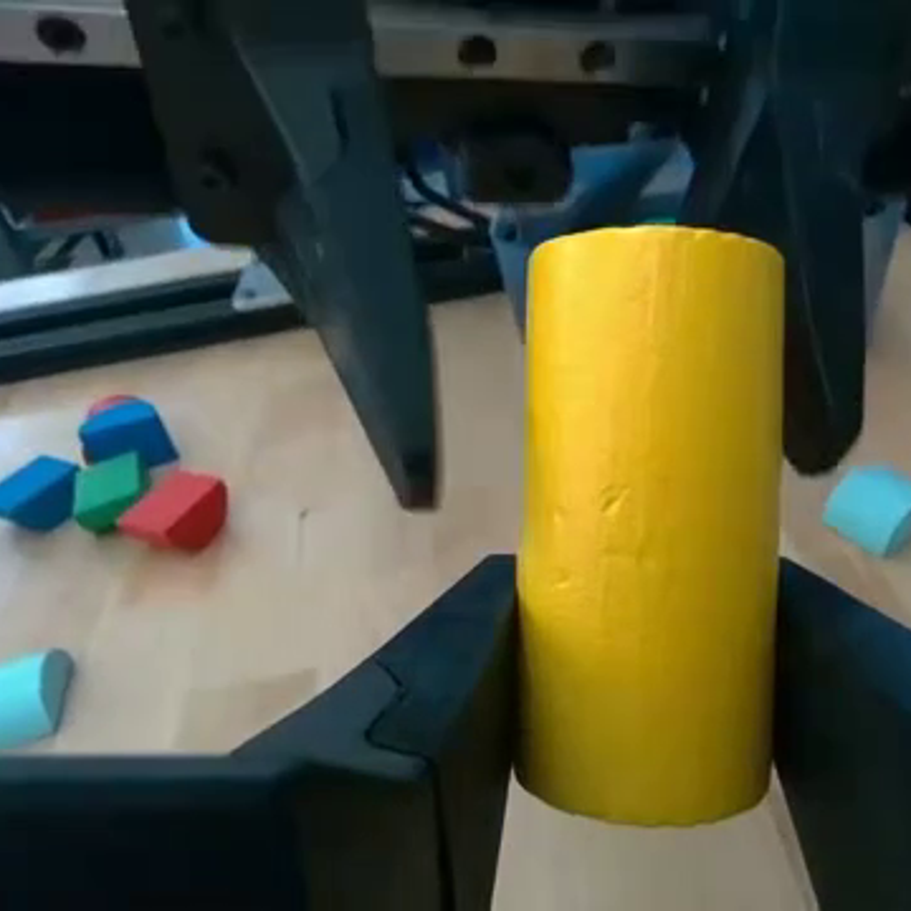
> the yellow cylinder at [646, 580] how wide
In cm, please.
2.7 centimeters.
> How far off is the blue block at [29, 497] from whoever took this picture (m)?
0.378 meters.
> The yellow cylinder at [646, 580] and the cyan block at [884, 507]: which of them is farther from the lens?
The cyan block.
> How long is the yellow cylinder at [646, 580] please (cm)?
5.9 centimeters.
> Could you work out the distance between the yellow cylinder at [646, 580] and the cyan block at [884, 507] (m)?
0.261 meters.
